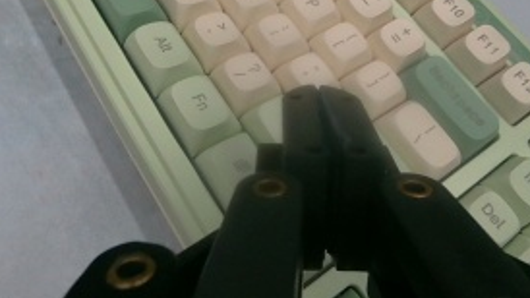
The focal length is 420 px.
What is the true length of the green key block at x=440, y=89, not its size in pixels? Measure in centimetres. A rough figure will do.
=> Approximately 3 centimetres
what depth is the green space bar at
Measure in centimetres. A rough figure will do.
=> Approximately 14 centimetres
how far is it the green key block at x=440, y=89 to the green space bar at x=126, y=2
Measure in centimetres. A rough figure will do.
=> Approximately 11 centimetres
